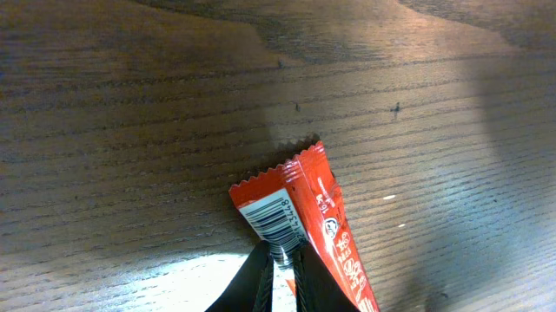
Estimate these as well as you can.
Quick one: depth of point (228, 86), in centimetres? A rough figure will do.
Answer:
8
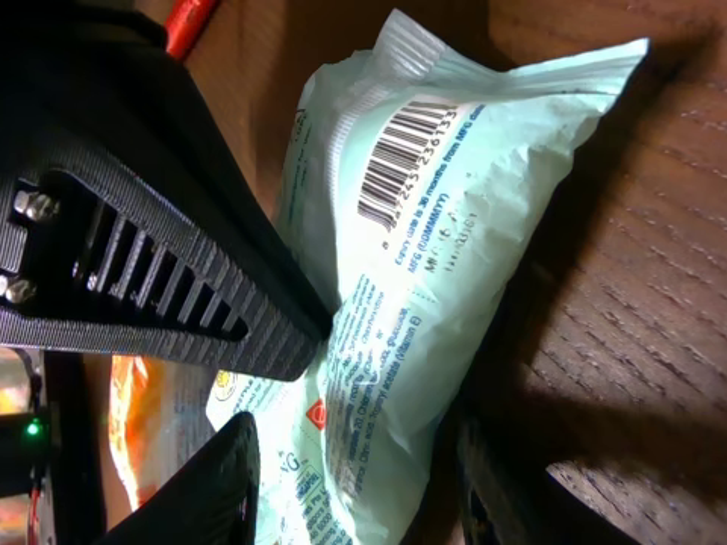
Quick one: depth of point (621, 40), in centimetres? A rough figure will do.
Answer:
8
